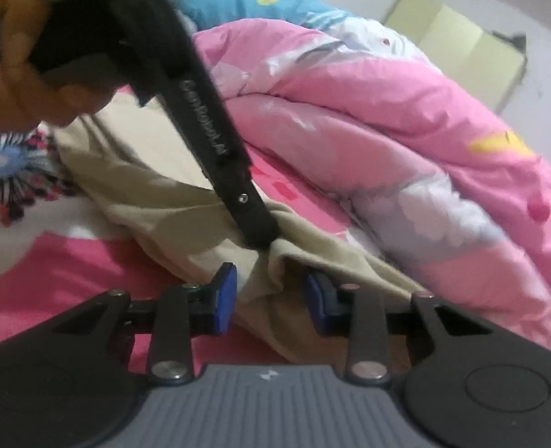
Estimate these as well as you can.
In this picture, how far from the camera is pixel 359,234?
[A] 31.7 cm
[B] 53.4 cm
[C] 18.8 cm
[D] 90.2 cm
B
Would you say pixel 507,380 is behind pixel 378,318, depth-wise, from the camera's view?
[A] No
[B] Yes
A
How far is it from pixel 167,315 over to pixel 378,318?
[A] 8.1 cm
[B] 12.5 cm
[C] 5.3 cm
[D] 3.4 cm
C
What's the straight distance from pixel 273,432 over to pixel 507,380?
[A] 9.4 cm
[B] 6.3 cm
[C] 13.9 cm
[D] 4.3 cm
D
